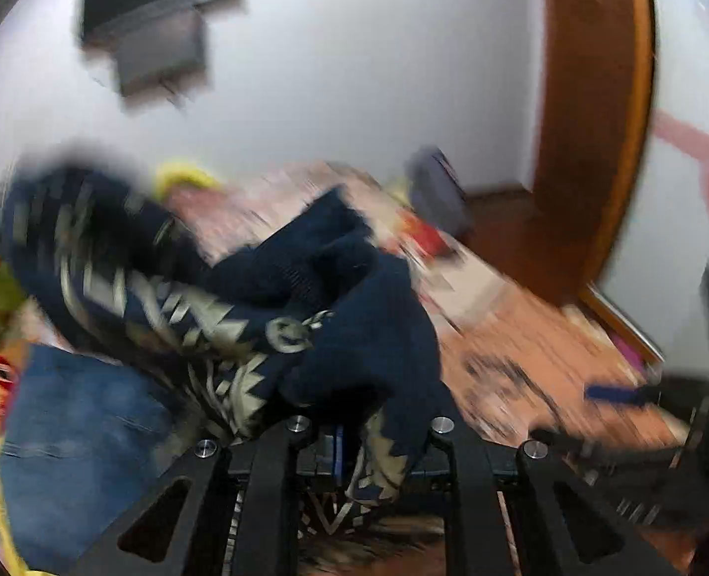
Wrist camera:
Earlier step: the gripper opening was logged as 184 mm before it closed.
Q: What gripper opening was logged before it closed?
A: The logged gripper opening was 184 mm.
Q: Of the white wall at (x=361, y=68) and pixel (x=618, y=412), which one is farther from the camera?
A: the white wall at (x=361, y=68)
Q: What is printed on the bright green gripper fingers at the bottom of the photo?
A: The gripper fingers are black, not bright green, and no printing can be seen on them.
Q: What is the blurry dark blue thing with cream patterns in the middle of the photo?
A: It is a piece of patterned cloth, possibly a garment.
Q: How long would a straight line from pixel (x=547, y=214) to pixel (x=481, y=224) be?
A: 0.569 m
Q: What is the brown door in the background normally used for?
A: It is normally used to open or close off the way into a room.
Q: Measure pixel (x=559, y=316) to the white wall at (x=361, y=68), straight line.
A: 1.323 m
